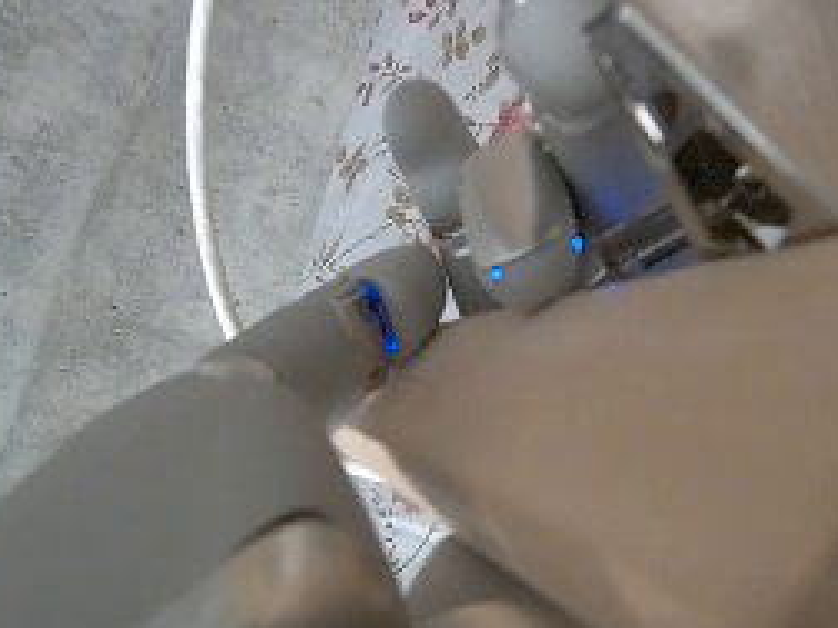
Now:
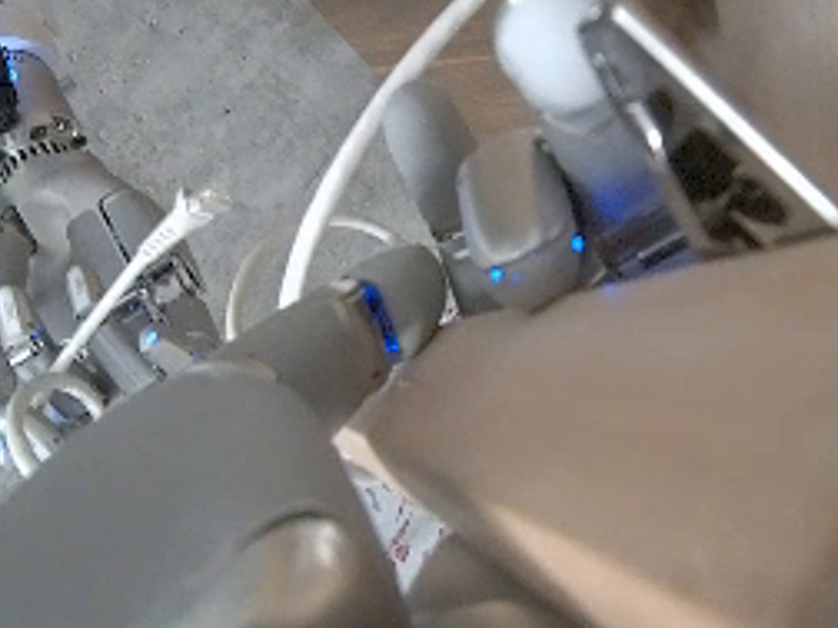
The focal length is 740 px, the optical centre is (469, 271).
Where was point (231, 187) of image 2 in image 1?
out of view
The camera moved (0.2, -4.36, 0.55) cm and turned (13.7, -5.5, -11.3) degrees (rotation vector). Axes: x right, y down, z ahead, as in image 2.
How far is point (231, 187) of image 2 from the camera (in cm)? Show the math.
Same point in image 1: out of view, so can't triangulate
Depth by eye ≈ 83.8 cm
